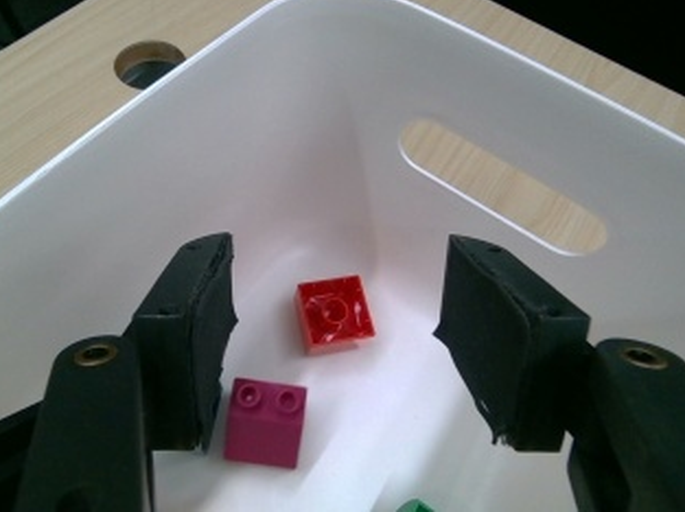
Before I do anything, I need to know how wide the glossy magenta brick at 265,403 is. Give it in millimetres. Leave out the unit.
31
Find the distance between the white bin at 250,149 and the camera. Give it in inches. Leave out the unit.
7.0
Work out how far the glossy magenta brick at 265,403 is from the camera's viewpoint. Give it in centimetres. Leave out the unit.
19.9
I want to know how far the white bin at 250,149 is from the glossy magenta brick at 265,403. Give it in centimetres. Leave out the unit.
10.4
